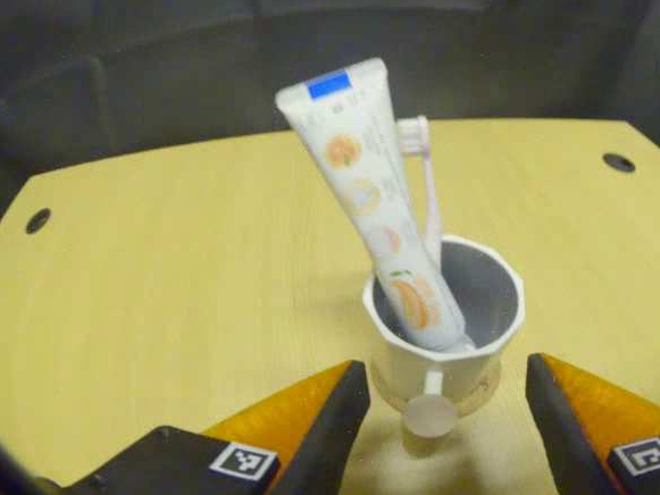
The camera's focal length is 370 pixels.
Camera-to-point (567,294) range? No need to be exact. Tell me briefly.
=> From the lens, point (567,294) is about 27 centimeters away.
Give the 3D distance separating point (567,294) and point (471,192). No need to be exact. Tell me briefly.
=> Point (567,294) and point (471,192) are 17 centimeters apart.
distance camera point (539,388)
No need to be exact. Tell me briefly.
=> The depth of point (539,388) is 11 centimeters.
Check which of point (285,265) and point (616,375) is farther from the camera. Use a full sentence.
=> Of point (285,265) and point (616,375), the one with the larger depth is point (285,265).
what's the real distance point (616,375) to point (281,216)
No need to be exact. Tell me briefly.
=> The distance from point (616,375) to point (281,216) is 35 centimeters.
What's the distance to point (623,237) from the camera position? No need to be exact. Use a full sentence.
=> The distance between the camera and point (623,237) comes out to 30 centimeters.
